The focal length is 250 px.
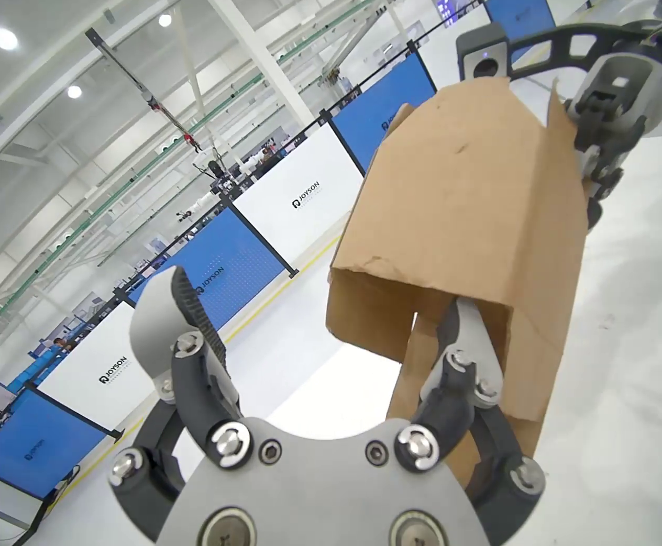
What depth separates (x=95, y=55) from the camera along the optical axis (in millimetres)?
2348

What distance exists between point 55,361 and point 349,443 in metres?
3.863

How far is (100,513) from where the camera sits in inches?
66.90

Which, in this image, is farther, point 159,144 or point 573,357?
point 159,144

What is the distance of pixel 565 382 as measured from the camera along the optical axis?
0.852ft

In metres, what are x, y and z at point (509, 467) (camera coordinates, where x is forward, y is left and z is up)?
(0.064, -0.049, -0.053)

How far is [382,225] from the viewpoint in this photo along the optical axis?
0.384 ft

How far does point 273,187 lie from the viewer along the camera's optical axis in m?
2.662

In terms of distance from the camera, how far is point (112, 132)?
3742mm

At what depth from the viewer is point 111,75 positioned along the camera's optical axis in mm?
3207

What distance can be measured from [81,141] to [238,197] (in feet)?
11.267

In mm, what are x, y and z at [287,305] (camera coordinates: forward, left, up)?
(2368, 410, -309)

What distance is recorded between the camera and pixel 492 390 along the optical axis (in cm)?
8.0

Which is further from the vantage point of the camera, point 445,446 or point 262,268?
point 262,268

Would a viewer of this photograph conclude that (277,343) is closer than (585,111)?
No

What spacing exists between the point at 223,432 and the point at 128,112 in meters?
5.544

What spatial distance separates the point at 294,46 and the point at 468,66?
229.04 inches

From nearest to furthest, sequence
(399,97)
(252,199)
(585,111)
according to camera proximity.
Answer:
(585,111) → (252,199) → (399,97)

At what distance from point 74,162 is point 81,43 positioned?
2.172m

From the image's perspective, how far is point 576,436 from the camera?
0.222 m

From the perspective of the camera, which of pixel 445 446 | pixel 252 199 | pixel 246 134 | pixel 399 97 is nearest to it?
pixel 445 446

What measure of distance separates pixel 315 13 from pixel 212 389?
625.4 cm

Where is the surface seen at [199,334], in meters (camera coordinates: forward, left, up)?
(0.089, 0.048, -0.022)
